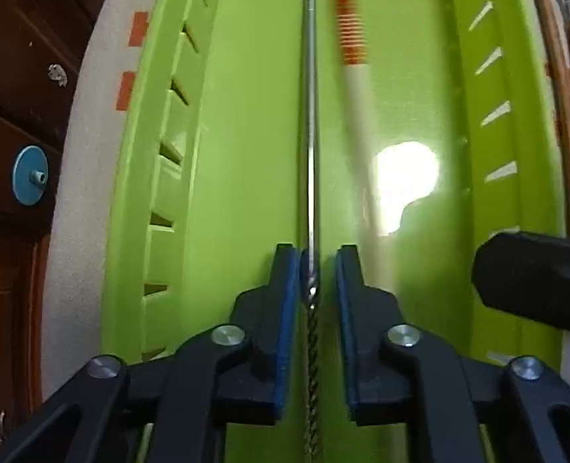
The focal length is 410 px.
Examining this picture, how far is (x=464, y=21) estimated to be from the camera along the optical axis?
13.7 centimetres

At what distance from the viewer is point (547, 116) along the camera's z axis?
0.10 meters

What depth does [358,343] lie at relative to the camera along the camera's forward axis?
0.274ft

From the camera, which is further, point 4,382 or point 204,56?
point 4,382

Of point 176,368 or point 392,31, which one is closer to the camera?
point 176,368

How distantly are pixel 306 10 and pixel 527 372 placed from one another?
147mm

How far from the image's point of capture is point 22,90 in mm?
193

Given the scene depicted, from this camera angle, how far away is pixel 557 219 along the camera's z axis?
0.305 ft

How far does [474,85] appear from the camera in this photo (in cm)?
13.4

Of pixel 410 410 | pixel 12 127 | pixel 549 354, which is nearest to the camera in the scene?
pixel 410 410

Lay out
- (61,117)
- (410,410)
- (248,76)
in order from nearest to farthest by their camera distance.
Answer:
(410,410)
(248,76)
(61,117)

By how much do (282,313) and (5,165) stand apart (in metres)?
0.19

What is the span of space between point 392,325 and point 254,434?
7.7 cm

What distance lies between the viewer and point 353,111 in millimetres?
143

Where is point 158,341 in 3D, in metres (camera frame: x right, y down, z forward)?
(-0.039, 0.035, 0.119)

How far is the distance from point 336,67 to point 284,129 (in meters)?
0.03

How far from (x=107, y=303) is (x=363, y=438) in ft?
0.32

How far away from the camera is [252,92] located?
14.4cm

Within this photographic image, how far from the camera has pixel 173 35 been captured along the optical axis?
112 millimetres

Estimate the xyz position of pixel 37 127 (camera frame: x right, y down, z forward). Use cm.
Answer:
(-15.7, -5.6, 21.7)

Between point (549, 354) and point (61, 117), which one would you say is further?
point (61, 117)

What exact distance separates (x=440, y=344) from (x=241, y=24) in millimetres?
134

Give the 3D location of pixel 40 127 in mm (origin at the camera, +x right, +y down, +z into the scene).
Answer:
(-156, -57, 220)
